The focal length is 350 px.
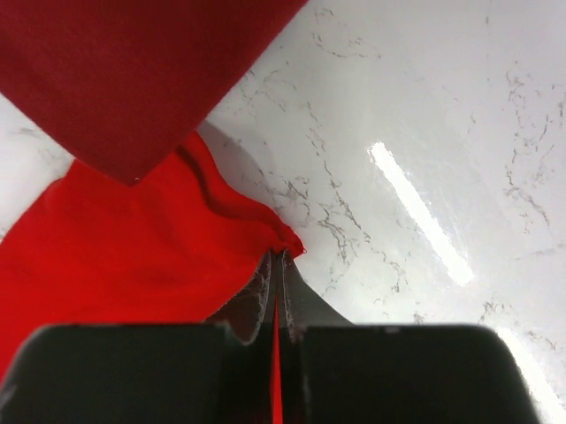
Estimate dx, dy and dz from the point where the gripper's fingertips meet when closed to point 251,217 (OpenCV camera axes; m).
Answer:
(-0.011, -0.019, 0.005)

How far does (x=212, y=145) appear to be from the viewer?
0.491 feet

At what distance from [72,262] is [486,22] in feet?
0.67

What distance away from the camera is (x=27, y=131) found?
6.25 inches

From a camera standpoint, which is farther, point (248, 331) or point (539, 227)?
point (539, 227)

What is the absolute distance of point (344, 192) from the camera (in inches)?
5.86

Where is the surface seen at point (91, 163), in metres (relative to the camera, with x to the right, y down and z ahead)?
(-0.063, -0.016, 0.114)

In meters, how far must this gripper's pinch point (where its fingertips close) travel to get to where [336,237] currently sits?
0.03

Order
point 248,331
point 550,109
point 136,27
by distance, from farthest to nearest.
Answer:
1. point 550,109
2. point 136,27
3. point 248,331

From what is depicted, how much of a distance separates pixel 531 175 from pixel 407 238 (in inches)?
2.14

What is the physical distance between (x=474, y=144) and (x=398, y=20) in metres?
0.06

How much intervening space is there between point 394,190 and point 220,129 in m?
0.08

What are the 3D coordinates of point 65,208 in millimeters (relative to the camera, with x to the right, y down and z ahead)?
(-101, -2, 160)

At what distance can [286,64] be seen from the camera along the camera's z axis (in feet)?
0.45

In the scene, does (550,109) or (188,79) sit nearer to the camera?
(188,79)

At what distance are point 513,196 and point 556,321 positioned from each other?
64 mm

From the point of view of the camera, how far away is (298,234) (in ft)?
0.52

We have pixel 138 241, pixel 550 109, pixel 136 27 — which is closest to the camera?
pixel 136 27

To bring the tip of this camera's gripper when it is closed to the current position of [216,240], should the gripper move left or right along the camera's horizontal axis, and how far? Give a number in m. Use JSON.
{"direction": "left", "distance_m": 0.028}

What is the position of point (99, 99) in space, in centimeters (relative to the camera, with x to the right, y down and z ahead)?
(-5.4, -3.4, 10.1)

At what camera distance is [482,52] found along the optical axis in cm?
12.7

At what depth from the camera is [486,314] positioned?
0.516 feet

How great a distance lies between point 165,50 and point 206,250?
0.292ft

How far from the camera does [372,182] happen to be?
14.6cm

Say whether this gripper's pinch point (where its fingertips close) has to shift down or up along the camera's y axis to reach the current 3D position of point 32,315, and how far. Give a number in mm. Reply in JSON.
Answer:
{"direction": "down", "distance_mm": 35}

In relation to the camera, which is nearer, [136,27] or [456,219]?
[136,27]

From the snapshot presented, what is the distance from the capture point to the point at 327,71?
0.444ft
